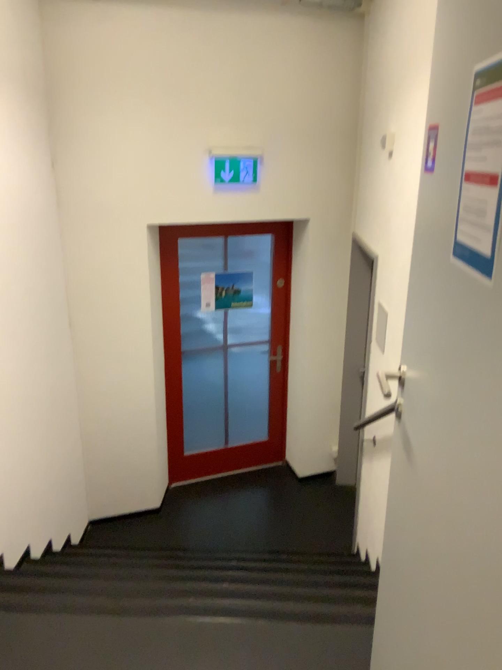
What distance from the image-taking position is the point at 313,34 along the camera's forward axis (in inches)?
138

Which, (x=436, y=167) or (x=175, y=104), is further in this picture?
(x=175, y=104)

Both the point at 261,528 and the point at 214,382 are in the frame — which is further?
the point at 214,382

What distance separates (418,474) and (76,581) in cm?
176

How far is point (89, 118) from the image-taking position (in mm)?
3189

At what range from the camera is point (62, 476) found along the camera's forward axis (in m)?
3.37

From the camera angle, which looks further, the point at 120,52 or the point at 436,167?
the point at 120,52

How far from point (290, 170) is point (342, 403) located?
1803 mm

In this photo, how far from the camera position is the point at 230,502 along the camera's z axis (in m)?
4.21

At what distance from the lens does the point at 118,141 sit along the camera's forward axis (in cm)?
328

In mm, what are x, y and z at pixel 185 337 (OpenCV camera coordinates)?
(-492, 76, 4207)

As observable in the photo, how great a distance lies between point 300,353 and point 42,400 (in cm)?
203

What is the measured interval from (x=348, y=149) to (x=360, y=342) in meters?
1.43

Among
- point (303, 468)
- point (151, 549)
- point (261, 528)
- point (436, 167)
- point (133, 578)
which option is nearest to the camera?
point (436, 167)

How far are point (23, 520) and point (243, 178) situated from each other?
2397mm

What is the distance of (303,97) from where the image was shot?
3.61 m

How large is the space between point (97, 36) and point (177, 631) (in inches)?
118

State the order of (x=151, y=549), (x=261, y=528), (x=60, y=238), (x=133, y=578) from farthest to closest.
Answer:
(x=261, y=528), (x=151, y=549), (x=60, y=238), (x=133, y=578)

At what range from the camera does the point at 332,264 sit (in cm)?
406

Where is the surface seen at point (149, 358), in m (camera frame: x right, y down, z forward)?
(-0.69, 0.21, 3.75)

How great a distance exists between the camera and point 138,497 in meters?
4.03

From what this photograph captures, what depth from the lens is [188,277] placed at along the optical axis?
4.09m

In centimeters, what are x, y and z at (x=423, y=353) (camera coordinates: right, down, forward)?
(34, 5, 107)
